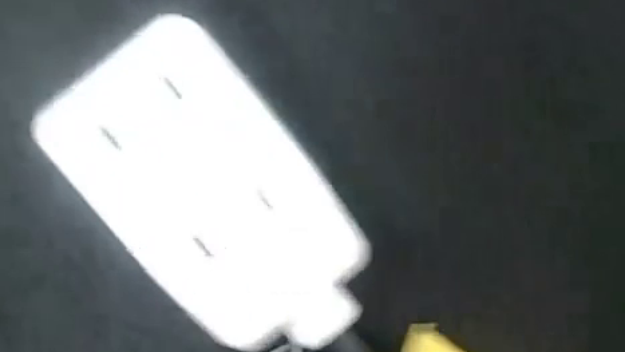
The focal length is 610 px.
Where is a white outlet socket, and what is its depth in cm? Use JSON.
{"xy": [201, 185], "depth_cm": 8.5}
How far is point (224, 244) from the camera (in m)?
0.087
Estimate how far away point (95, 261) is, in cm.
9.5
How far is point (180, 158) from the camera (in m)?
0.084
